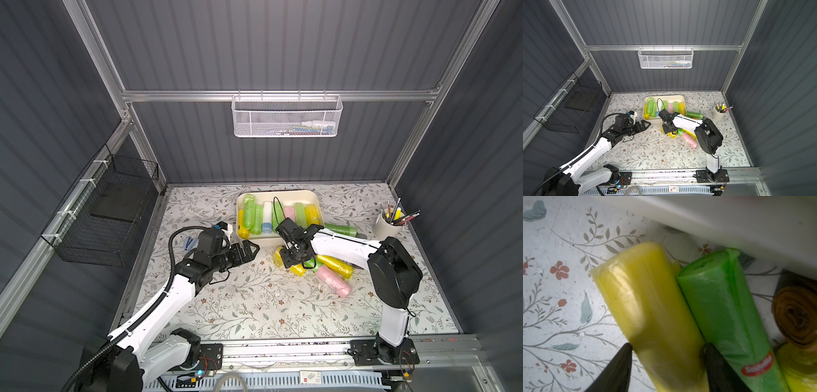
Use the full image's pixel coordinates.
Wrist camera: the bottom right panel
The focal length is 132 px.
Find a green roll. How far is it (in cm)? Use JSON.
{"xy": [717, 292], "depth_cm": 7.7}
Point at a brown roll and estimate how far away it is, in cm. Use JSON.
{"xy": [801, 317], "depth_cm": 9.5}
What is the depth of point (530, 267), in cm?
12.1
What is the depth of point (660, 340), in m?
0.076
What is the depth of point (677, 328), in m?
0.079
